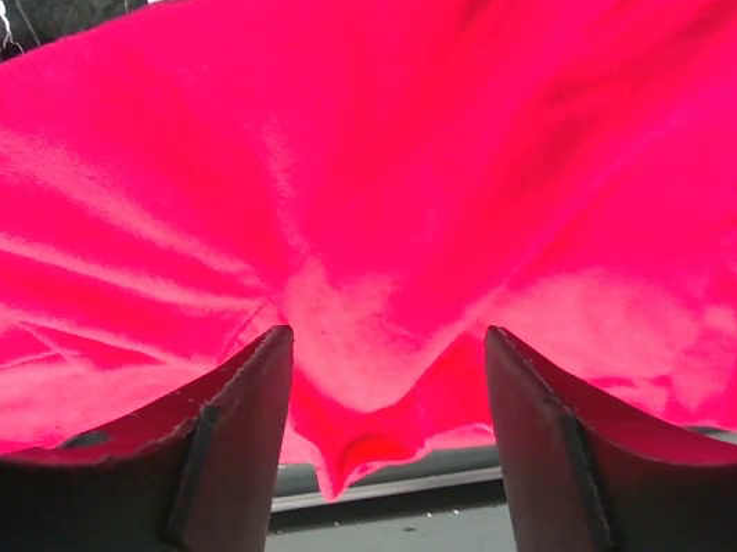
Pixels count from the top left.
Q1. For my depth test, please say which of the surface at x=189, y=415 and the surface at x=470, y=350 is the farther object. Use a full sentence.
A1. Looking at the surface at x=189, y=415 and the surface at x=470, y=350, the one further back is the surface at x=470, y=350.

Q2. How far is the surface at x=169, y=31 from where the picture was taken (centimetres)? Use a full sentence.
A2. Measured from the camera, the surface at x=169, y=31 is 14.3 centimeters away.

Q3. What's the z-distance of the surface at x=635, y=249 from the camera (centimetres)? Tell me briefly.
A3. The depth of the surface at x=635, y=249 is 16.7 centimeters.

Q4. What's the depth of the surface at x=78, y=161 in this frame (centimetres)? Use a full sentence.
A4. Relative to the camera, the surface at x=78, y=161 sits at a depth of 16.0 centimeters.

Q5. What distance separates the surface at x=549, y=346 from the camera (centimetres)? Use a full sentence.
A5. The surface at x=549, y=346 has a depth from the camera of 18.6 centimeters.

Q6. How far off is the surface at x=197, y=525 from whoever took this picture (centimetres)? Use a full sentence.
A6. The surface at x=197, y=525 appears at a camera distance of 7.9 centimeters.

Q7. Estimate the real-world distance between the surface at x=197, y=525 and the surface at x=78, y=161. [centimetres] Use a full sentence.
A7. From the surface at x=197, y=525 to the surface at x=78, y=161 it is 12.2 centimeters.

